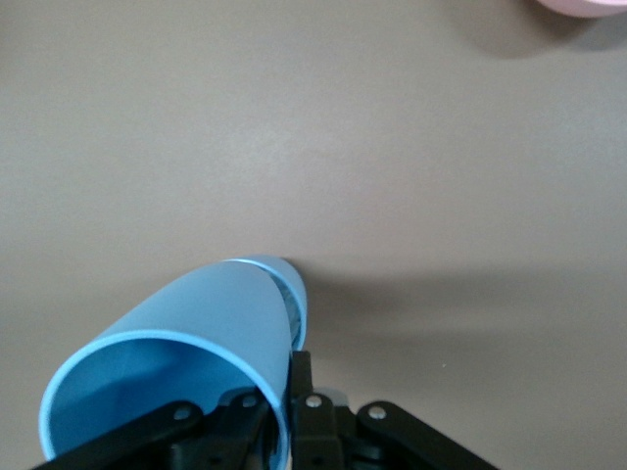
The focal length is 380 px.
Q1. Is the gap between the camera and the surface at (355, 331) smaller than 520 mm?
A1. Yes.

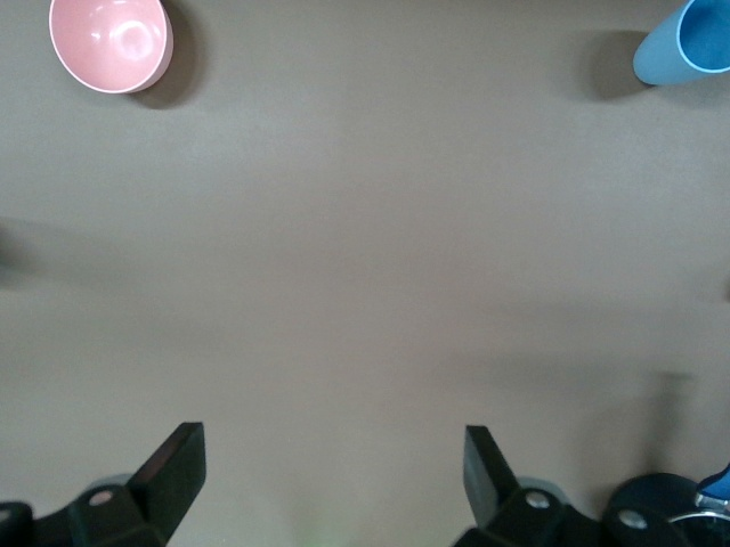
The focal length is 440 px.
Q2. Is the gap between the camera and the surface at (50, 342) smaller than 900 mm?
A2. Yes.

